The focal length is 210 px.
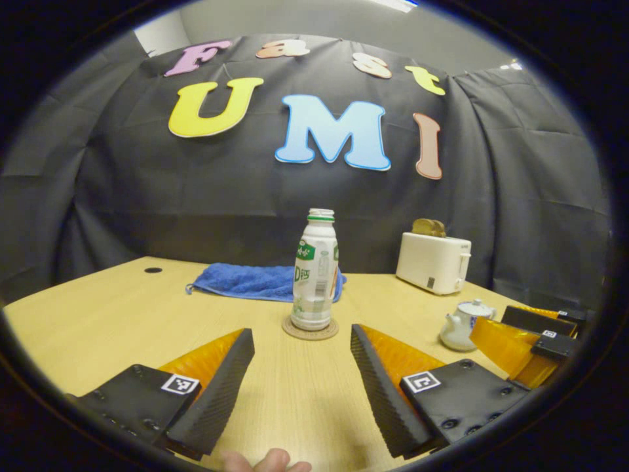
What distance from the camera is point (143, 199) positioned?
562 mm

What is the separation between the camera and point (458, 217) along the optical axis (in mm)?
740

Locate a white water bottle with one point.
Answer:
[314,272]

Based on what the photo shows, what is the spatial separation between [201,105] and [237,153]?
29.6 cm

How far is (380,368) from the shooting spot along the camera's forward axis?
3.21 inches

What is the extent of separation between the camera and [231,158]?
1.921 feet

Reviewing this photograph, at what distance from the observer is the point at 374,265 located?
2.317 feet

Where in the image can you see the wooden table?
(108, 315)

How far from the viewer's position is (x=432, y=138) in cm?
68.6

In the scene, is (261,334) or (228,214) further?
(228,214)

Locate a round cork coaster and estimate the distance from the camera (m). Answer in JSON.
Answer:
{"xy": [310, 330], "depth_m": 0.311}

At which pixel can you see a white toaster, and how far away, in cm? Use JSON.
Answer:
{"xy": [434, 261], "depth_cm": 51.8}

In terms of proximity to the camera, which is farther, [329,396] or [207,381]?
[329,396]

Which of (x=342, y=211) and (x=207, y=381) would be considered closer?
(x=207, y=381)

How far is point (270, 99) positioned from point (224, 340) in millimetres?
772

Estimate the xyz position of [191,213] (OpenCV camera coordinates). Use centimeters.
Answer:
(-39.2, -8.5, 59.7)

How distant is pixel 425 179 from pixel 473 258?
0.44 m

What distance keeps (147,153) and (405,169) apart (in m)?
0.94

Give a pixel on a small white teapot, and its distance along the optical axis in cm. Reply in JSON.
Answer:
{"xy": [463, 322], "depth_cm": 23.6}

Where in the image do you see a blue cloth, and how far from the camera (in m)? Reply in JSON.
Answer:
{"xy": [255, 281], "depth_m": 0.467}

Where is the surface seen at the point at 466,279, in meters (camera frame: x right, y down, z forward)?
(0.669, 0.209, 0.727)

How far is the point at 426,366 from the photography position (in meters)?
0.08

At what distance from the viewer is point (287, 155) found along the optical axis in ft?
1.98
